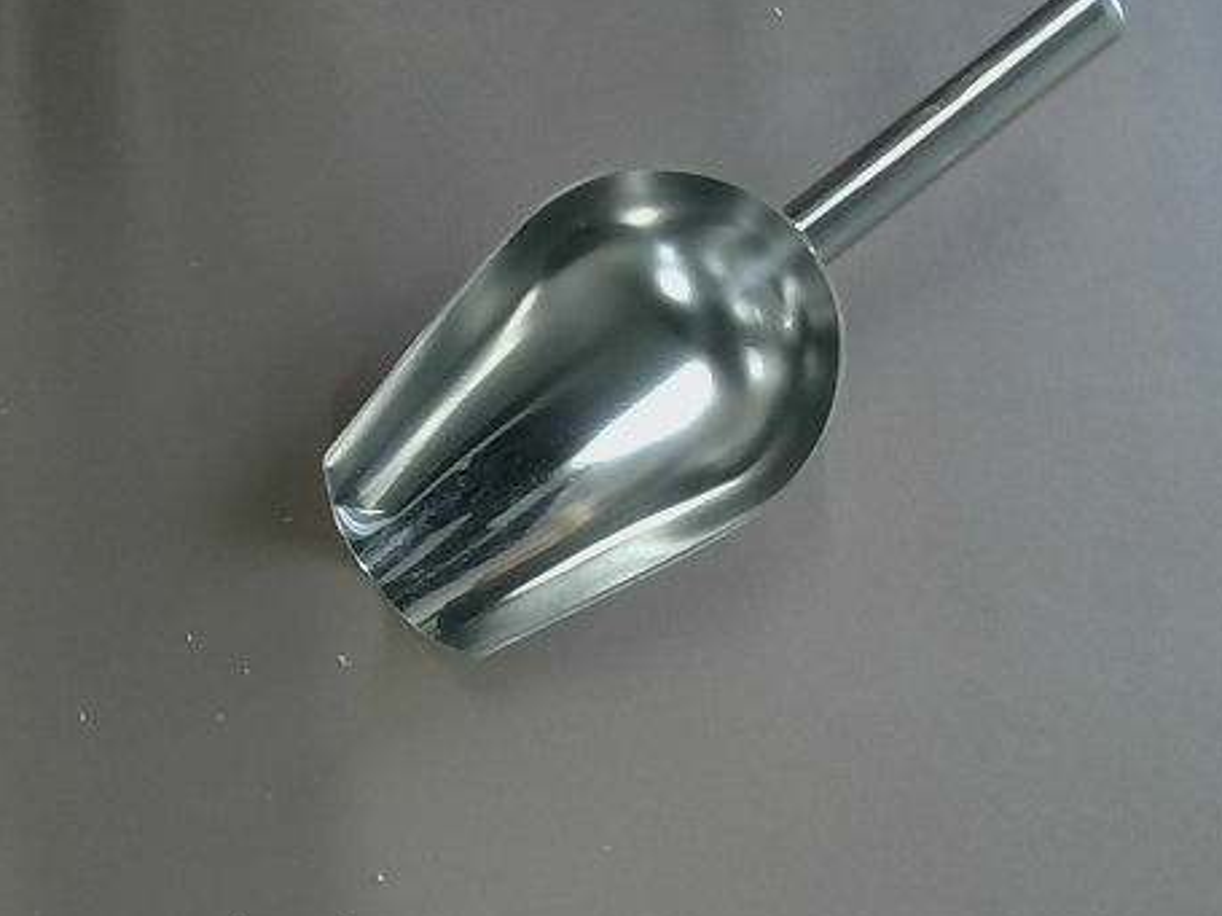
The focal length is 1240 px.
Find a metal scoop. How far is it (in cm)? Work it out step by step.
Pixel: (624, 382)
Edge pixels: (625, 173), (836, 383)
Size in pixels = √((836 − 625)² + (383 − 173)²) = 298 px
Actual size ≈ 7.6 cm
Distance = focal length × actual size ÷ size in pixels = 1240 × 7.6 ÷ 298 = 31.6 cm
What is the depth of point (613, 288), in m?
0.33
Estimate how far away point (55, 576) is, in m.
0.35
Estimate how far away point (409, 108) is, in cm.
35.6
